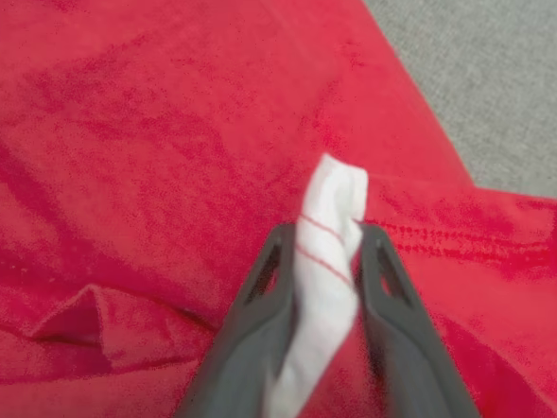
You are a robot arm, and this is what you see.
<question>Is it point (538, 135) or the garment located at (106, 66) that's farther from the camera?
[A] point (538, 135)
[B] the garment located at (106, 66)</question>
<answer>[A] point (538, 135)</answer>
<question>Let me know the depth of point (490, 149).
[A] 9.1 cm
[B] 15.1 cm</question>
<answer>[B] 15.1 cm</answer>
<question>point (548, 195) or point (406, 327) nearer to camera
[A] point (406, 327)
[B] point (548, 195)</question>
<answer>[A] point (406, 327)</answer>
